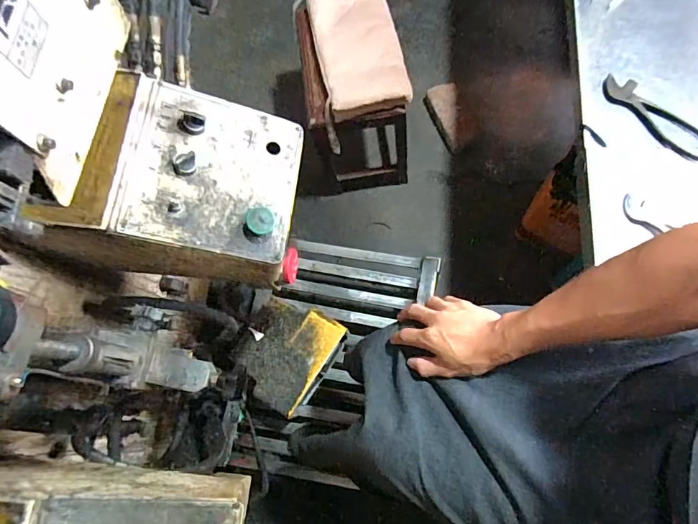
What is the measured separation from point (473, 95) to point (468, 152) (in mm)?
205

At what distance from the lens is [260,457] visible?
42.37 inches

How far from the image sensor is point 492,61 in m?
1.700

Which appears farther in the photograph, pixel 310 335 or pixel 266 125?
pixel 310 335

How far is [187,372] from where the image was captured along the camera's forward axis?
58.4 centimetres

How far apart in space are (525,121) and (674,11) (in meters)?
0.768

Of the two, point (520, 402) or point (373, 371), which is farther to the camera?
point (373, 371)

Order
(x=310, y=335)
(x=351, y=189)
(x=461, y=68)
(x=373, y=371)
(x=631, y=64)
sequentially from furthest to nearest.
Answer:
(x=461, y=68)
(x=351, y=189)
(x=310, y=335)
(x=631, y=64)
(x=373, y=371)

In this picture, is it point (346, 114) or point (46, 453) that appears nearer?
point (46, 453)

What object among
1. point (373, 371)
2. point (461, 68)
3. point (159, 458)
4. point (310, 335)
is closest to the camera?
point (373, 371)

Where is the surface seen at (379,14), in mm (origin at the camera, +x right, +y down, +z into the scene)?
(86, -644, 1217)

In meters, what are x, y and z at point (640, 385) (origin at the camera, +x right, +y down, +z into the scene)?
(0.335, 0.142, 0.485)

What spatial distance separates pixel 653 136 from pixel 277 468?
3.364 ft

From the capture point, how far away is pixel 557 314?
0.453 metres

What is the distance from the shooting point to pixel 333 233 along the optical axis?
1.494 metres

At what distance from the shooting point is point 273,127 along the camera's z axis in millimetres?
714

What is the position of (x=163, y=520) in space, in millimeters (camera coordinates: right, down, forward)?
(-218, 307, 542)

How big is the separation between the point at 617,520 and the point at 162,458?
1003 millimetres

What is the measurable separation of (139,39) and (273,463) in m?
0.887

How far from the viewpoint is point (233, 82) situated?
6.001 feet

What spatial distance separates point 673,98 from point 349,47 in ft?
2.442

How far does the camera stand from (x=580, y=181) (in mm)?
1107

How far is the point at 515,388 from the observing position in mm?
544
